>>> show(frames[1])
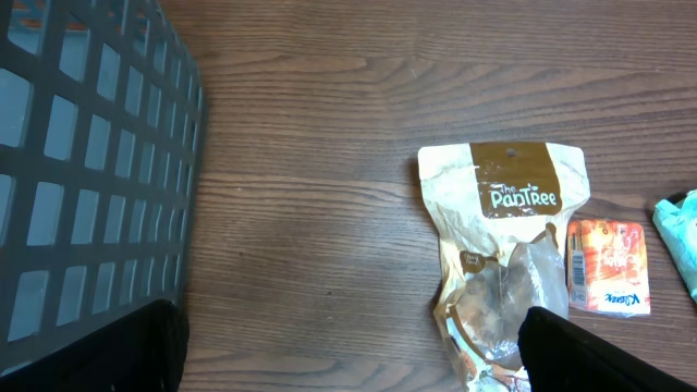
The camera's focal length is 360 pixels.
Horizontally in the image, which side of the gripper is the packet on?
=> right
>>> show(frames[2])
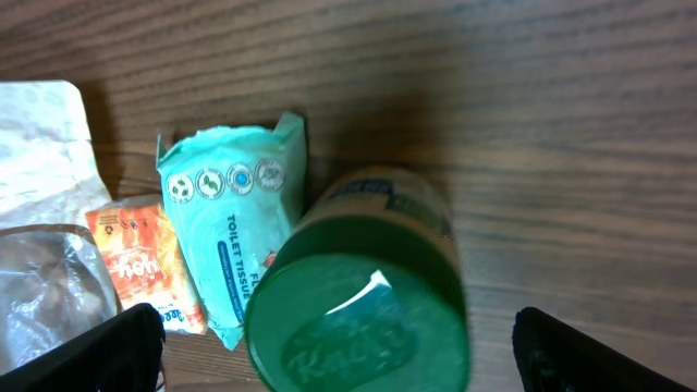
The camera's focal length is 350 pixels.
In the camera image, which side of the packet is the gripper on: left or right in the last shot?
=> right
